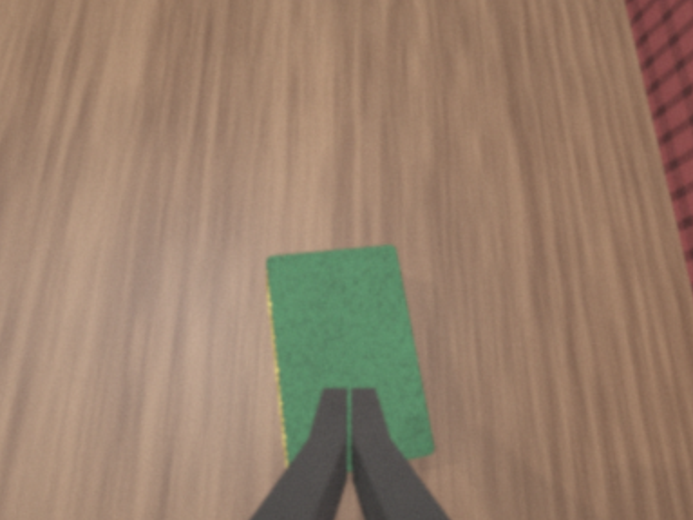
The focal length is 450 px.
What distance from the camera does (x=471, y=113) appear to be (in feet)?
0.896

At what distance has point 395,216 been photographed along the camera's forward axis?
243 mm

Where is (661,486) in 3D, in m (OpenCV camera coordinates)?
(0.159, 0.114, 0.222)

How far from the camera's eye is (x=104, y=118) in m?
0.233

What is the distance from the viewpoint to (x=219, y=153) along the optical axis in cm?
23.7

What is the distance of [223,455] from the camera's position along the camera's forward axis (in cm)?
19.4

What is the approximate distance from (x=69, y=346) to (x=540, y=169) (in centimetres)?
26.3

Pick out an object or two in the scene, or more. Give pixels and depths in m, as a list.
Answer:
- sponge (344, 341): 0.177 m

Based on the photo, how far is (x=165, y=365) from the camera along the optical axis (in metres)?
0.202

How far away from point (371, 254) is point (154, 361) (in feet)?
0.351

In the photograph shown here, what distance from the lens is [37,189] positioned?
216 mm

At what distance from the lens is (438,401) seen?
0.216 metres

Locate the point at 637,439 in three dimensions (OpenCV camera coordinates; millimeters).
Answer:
(150, 92, 227)
